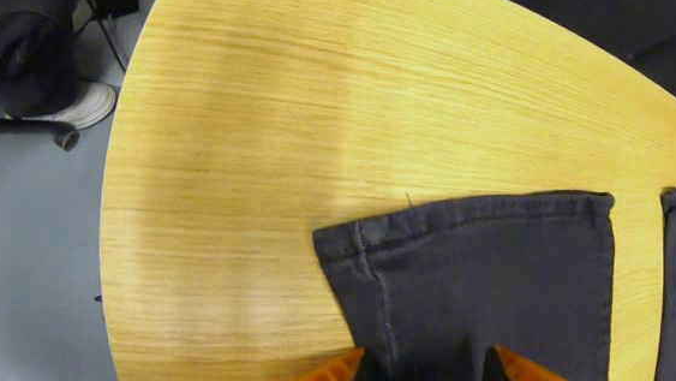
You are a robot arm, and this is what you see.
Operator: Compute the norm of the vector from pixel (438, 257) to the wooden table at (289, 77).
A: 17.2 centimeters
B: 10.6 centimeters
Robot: B
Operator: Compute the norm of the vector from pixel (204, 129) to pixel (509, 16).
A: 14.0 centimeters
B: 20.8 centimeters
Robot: B
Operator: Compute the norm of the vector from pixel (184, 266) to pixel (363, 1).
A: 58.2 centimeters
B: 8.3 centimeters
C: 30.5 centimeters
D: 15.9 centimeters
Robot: D
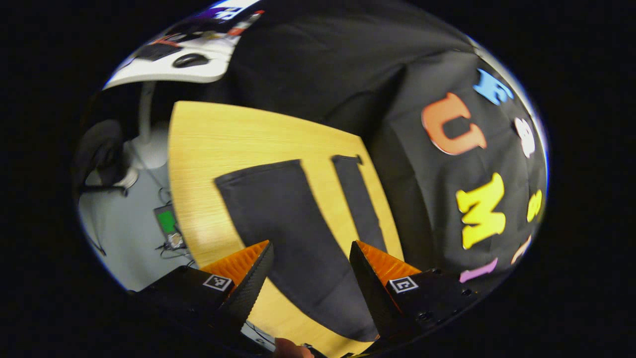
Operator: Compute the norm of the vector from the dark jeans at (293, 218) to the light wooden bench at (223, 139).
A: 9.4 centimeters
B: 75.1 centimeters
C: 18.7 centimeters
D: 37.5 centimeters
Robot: C
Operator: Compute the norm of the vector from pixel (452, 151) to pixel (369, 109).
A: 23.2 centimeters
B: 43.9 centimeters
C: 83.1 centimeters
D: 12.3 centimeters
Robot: B
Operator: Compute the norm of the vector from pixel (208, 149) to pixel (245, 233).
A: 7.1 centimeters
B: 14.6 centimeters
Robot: B
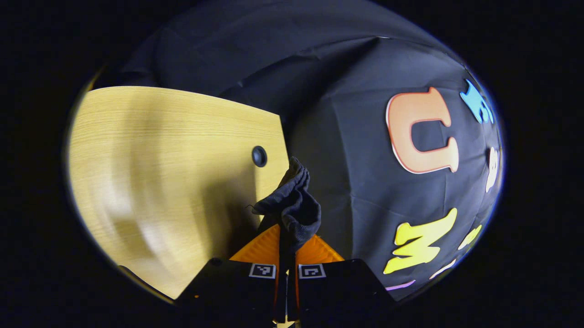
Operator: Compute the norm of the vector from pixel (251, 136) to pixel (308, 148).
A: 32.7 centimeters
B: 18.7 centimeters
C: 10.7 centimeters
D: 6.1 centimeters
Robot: B
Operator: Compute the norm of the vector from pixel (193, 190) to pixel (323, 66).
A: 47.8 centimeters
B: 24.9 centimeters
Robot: A
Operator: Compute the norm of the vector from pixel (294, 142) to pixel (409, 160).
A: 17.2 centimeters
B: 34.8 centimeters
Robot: B
